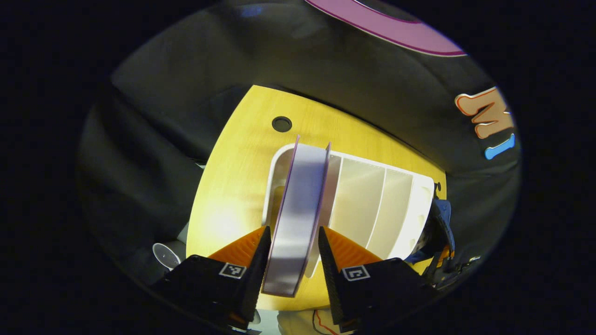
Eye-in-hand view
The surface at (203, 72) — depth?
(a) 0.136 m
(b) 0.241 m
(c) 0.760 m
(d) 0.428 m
(b) 0.241 m
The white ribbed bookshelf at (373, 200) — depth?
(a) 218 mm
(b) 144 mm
(a) 218 mm
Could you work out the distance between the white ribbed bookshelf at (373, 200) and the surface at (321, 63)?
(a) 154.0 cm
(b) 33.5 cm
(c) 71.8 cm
(b) 33.5 cm
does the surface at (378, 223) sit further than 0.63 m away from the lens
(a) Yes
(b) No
(b) No
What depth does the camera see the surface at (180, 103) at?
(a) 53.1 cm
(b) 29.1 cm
(b) 29.1 cm
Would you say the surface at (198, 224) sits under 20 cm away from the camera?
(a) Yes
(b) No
(b) No
